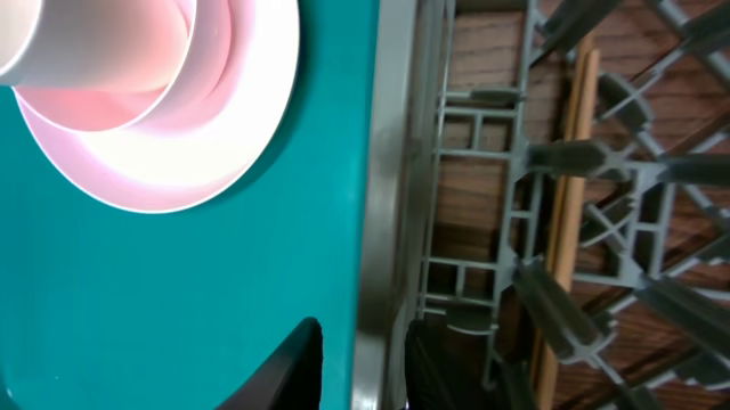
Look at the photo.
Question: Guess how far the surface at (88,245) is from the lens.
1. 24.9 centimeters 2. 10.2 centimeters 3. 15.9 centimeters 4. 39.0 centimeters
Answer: 1

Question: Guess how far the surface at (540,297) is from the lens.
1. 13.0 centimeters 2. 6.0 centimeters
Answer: 1

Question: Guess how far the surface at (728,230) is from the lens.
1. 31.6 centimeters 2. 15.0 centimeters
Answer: 2

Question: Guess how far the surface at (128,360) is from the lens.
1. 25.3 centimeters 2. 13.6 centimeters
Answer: 1

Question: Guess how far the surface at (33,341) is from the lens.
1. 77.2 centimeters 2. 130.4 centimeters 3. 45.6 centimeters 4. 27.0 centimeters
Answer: 4

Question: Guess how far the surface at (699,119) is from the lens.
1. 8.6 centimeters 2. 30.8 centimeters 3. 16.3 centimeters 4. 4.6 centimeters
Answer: 3

